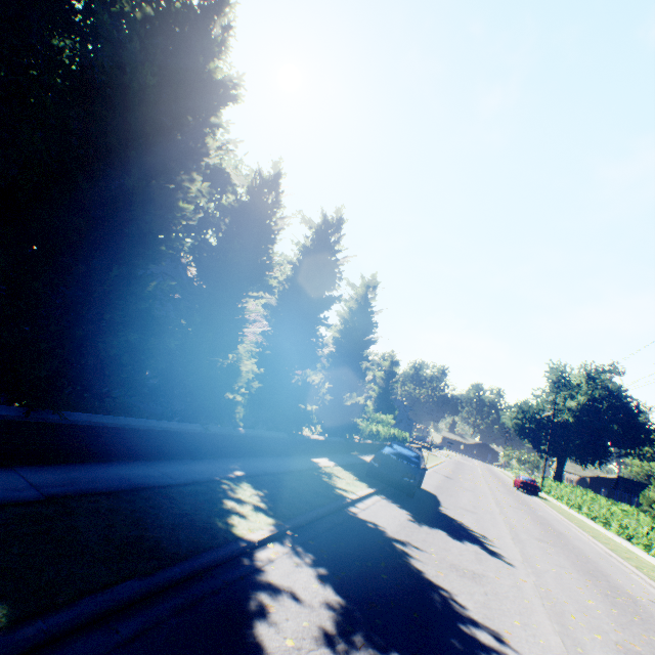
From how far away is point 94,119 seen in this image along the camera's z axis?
5.70m

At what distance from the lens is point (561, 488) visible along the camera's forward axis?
3556 centimetres

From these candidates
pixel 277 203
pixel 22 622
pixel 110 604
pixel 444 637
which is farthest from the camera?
pixel 277 203

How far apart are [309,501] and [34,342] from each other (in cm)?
619

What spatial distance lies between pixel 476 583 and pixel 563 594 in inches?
111

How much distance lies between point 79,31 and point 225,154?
565cm

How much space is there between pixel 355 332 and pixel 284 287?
7403 mm

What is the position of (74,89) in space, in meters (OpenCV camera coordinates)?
(-4.86, -4.57, 6.29)

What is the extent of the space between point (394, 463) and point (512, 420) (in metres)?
63.3

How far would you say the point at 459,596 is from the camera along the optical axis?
5559 millimetres

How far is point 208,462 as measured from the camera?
26.7ft

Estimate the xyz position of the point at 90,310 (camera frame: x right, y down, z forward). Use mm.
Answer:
(-4171, -297, 5766)

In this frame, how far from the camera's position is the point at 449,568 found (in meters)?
6.65

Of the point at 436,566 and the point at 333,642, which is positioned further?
the point at 436,566

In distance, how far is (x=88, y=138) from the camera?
229 inches

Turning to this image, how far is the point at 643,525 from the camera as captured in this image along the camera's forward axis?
19.8m

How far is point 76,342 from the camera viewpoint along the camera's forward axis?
16.8 feet

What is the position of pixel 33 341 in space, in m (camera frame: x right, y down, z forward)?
(-4.67, 0.22, 5.20)

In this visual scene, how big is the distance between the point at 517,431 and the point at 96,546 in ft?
237

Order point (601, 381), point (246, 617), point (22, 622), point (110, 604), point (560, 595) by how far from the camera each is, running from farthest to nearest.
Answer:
point (601, 381) > point (560, 595) > point (246, 617) > point (110, 604) > point (22, 622)

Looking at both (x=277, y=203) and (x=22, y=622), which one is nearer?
(x=22, y=622)

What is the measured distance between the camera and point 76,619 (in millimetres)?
2697

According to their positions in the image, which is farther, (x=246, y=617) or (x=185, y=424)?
(x=185, y=424)
